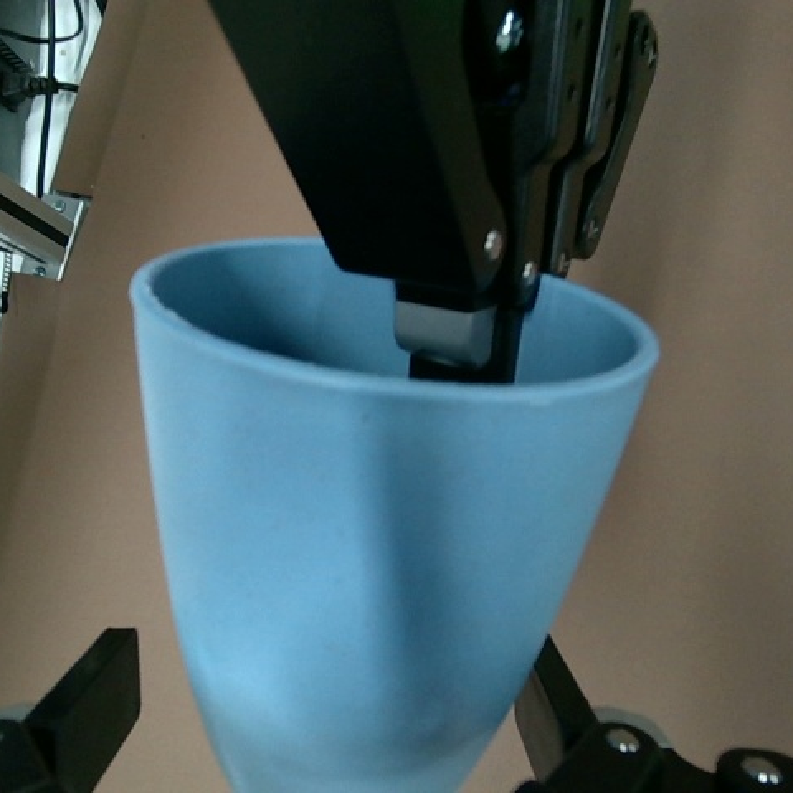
Operator: What left-right and up-down translation of the end effector aligns it with the cup at (382,547), leaving depth alone? Use a full sentence.
Robot: In the wrist camera view, aligning the jaws with the cup at (382,547) takes a move of 0.012 metres right and 0.045 metres up.
